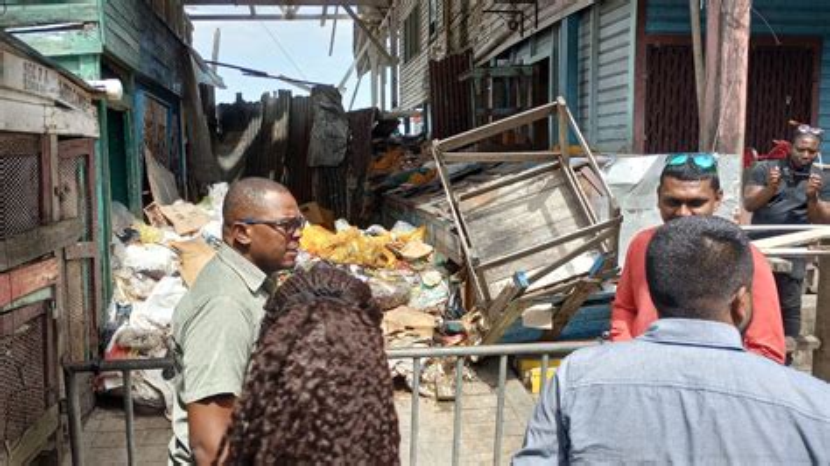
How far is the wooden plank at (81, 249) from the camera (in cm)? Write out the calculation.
Endpoints: (64, 252), (97, 249)
True size ≈ 28.5 cm
Size in the image = √((97 - 64)² + (252 - 249)²) = 33 px
Focal length ≈ 710 px
Distance = focal length · true size / size in the image = 710 · 28.5 / 33 = 613.2 cm
